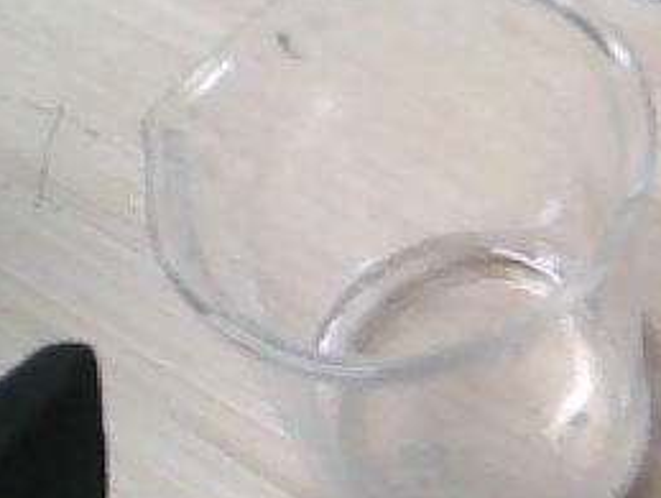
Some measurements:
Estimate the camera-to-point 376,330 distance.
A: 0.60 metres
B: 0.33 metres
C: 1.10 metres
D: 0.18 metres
D
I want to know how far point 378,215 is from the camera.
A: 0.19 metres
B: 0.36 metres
A
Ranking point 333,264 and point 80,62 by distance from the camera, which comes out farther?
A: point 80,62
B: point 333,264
A
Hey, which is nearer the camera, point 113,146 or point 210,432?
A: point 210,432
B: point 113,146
A
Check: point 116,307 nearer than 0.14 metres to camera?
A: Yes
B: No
B
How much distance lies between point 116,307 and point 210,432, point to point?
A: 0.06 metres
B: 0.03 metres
B
